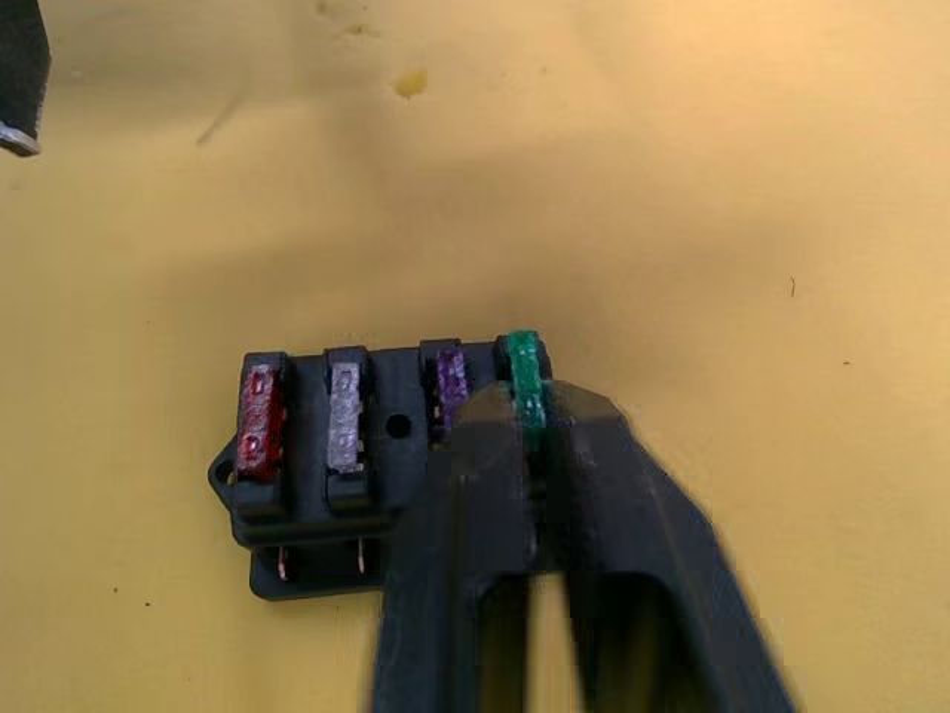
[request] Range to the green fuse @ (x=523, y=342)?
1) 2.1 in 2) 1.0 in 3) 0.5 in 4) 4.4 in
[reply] 4) 4.4 in
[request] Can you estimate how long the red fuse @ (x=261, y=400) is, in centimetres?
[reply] 2.2 cm
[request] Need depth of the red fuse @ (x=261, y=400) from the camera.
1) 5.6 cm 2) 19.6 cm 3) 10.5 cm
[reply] 3) 10.5 cm
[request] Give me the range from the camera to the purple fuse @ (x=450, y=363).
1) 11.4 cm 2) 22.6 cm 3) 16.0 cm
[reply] 1) 11.4 cm
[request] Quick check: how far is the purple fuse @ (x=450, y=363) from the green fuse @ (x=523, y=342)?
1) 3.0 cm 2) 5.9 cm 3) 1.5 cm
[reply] 3) 1.5 cm
